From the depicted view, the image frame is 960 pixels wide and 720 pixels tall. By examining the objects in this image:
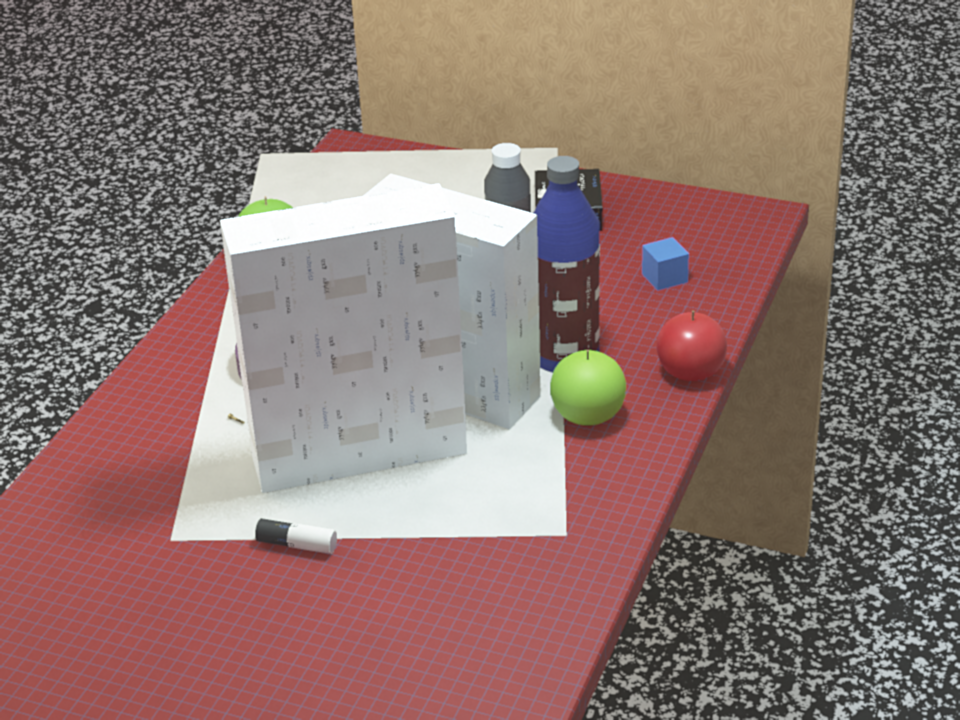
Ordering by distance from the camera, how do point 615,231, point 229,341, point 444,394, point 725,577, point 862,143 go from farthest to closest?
point 862,143 > point 725,577 > point 615,231 > point 229,341 > point 444,394

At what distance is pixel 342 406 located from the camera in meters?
1.702

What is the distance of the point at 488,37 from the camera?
2.269 metres

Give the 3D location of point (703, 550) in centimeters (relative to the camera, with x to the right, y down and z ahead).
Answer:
(30.3, 25.8, 256.6)

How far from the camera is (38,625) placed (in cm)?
160.3

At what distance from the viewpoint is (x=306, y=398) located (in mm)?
1687

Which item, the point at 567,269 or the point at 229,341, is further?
the point at 229,341

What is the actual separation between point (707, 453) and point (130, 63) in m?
1.807

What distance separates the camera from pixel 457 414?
1.742 m

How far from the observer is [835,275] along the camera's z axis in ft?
10.174

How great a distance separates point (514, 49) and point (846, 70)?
399 millimetres

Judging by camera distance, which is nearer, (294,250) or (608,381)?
(294,250)

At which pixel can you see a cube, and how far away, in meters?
(665, 263), 1.967 meters

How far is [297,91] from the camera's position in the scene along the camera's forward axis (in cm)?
369.7

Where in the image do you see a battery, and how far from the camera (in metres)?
(296, 535), 1.658 metres

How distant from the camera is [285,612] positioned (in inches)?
63.20

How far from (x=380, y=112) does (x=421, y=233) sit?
2.621 feet

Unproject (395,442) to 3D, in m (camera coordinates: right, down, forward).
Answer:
(-0.078, 0.076, 1.741)

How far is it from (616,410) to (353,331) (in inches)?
10.92
